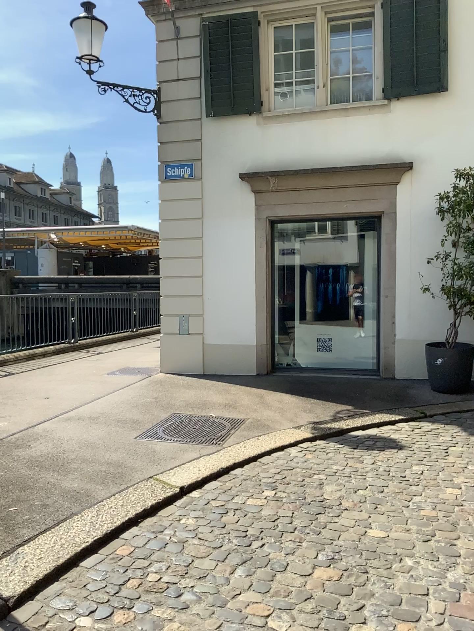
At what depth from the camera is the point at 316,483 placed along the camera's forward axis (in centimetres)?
369

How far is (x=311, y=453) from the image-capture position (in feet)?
14.1

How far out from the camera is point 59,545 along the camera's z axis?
9.55 ft

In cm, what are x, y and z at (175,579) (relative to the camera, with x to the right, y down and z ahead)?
(-31, 131, 259)

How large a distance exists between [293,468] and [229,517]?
0.92 metres

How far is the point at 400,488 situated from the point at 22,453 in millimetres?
2800

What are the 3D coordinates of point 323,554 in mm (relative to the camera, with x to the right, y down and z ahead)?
(443, 1252, 2736)

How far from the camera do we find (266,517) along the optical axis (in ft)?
10.5

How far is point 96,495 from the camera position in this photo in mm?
3439

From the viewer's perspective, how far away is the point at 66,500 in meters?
3.36

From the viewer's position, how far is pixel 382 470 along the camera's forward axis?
3832 mm

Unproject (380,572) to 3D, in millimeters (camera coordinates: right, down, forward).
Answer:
(688, 1252, 2553)

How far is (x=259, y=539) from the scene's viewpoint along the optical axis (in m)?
2.93

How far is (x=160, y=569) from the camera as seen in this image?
8.79ft
